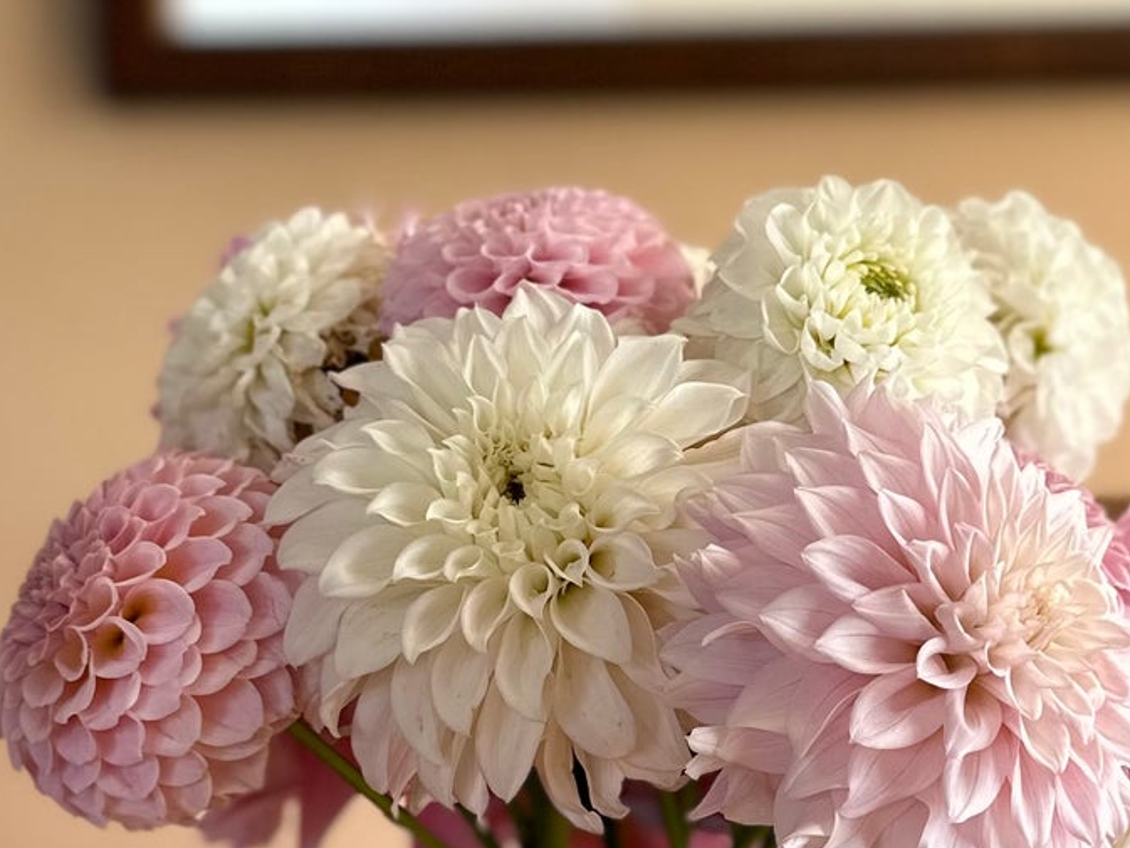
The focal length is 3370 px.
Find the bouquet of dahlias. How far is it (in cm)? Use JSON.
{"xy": [665, 576], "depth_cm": 76.9}
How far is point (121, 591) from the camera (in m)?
0.794
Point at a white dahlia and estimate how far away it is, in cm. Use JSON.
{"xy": [501, 553], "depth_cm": 76.6}
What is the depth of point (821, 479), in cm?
75.7
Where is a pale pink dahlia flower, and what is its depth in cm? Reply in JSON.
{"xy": [914, 667], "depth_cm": 74.0}
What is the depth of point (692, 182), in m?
1.984
